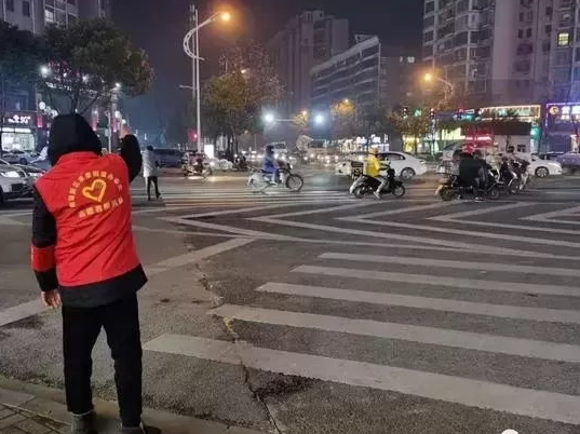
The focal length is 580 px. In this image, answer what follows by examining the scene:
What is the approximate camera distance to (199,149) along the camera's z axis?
118 feet

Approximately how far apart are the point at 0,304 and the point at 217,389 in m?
3.41

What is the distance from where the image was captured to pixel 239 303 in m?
6.37

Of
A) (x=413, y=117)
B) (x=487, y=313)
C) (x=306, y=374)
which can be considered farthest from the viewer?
(x=413, y=117)

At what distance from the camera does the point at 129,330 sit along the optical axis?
3289 millimetres

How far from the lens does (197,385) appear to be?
4.28 m

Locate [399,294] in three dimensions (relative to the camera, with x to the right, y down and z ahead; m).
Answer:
(1.26, 0.89, 6.77)

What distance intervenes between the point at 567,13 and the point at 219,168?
61877 millimetres

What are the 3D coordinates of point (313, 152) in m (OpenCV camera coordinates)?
(2.05, -5.57, 50.05)

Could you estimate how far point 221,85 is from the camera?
38.5m

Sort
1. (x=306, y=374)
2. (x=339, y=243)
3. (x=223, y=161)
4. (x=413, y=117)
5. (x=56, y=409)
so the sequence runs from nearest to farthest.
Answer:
(x=56, y=409)
(x=306, y=374)
(x=339, y=243)
(x=223, y=161)
(x=413, y=117)

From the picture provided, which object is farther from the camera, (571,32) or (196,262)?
(571,32)

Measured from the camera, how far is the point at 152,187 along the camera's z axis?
21917 mm

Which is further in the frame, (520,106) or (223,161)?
(520,106)

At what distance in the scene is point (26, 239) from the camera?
410 inches

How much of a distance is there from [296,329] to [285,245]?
4.43 metres

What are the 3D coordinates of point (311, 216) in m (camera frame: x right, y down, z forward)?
(0.51, -0.02, 13.83)

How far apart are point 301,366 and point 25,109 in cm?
6177

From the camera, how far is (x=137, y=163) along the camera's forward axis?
12.9 feet

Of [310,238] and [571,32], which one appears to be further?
[571,32]

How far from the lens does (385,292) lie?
687 centimetres

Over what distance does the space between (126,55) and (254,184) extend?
2158cm

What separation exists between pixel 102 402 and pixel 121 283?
3.67 ft
